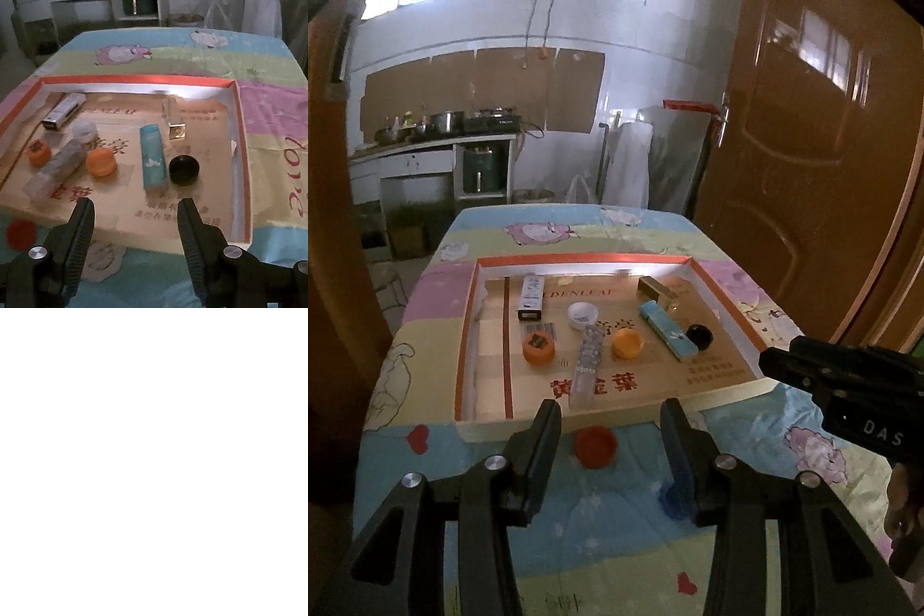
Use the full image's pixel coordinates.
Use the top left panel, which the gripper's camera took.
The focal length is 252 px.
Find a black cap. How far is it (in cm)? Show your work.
Pixel: (184, 171)
Opposite edges: (183, 154), (183, 187)
Size in pixels = 187 - 154 = 33 px
Real size ~ 3.2 cm
Depth = focal length * real size / size in pixels = 252 * 3.2 / 33 = 24.4 cm
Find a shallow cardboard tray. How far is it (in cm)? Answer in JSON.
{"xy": [242, 170], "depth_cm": 22.6}
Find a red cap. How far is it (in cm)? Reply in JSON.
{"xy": [21, 234], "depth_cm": 20.7}
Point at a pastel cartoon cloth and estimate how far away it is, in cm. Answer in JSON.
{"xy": [304, 145], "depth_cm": 26.2}
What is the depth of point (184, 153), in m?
0.27
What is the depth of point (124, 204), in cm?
23.3
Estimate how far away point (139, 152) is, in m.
0.28
